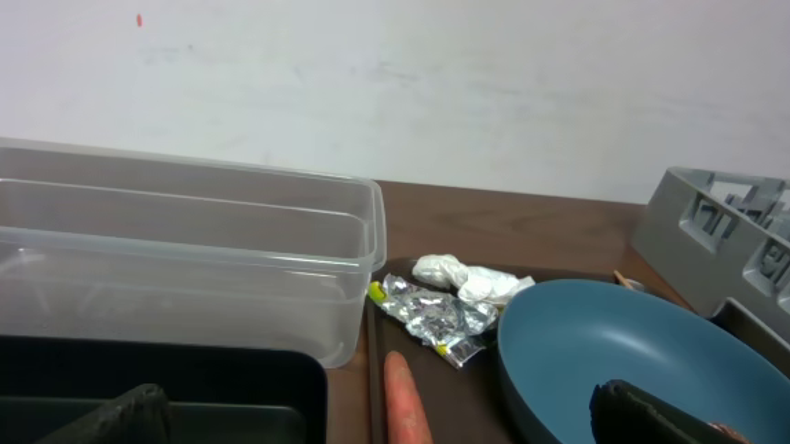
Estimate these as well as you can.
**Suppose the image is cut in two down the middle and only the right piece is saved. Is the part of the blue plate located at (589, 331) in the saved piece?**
Yes.

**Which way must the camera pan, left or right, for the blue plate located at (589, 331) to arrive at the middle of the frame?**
Right.

